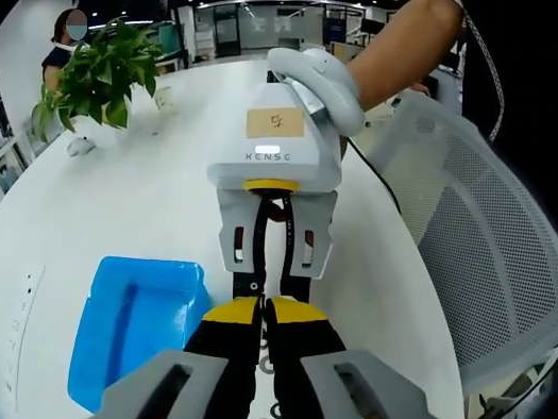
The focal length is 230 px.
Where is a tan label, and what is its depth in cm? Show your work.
Location: (281, 121)
Endpoints: (246, 123), (303, 121)
Span in pixels = sqrt((303 - 246)^2 + (123 - 121)^2) = 57 px
Real span ≈ 2.5 cm
Distance = focal length * real span / span in pixels = 230 * 2.5 / 57 = 10.1 cm
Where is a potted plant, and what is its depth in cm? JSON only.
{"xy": [115, 62], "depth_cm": 34.3}
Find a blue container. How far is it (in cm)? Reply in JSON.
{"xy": [146, 306], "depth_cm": 20.3}
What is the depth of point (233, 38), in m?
5.275
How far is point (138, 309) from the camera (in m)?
0.199
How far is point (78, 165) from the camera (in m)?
0.468
